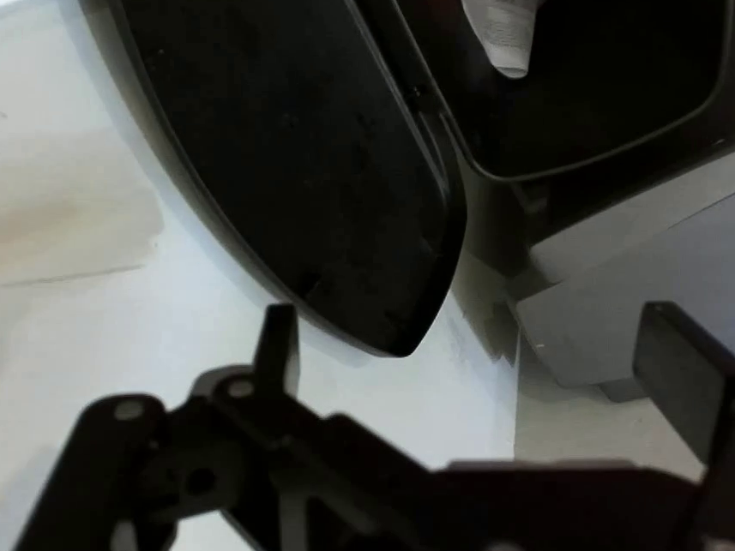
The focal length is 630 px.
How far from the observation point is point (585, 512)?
0.09 metres

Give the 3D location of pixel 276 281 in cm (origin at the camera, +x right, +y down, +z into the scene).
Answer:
(-5.7, 0.4, 39.5)

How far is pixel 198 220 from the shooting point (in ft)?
1.27

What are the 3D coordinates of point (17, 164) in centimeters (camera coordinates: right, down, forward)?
(-16.6, -5.3, 29.5)

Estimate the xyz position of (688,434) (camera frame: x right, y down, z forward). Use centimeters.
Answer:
(7.0, 3.5, 14.0)

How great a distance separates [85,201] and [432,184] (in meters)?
0.39

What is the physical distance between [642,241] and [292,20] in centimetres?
37.2

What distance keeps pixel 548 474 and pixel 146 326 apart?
0.921ft

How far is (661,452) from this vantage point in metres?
0.67

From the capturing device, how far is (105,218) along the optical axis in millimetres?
330

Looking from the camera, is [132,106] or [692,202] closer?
[132,106]

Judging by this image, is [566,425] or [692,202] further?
[566,425]

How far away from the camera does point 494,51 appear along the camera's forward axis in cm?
83.4

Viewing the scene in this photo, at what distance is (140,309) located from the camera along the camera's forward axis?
335mm

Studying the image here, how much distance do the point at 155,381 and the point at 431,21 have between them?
48.9cm

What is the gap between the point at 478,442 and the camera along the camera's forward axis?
676 millimetres

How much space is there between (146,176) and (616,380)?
22.33 inches

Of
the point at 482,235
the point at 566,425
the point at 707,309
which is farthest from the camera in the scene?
the point at 482,235

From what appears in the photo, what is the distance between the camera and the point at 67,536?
7.9 centimetres

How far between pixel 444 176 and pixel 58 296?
44.2 centimetres

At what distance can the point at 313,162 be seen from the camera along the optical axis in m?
0.51

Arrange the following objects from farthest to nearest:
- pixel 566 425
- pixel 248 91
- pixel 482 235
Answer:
pixel 482 235, pixel 566 425, pixel 248 91

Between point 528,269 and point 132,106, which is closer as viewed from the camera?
point 132,106
